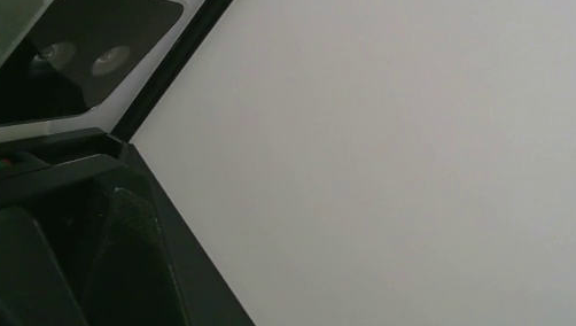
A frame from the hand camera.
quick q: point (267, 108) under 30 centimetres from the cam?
Nope

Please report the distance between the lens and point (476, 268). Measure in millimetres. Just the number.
656

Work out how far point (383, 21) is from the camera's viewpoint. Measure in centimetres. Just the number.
73

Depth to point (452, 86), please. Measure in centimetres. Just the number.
68

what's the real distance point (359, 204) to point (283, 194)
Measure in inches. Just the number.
5

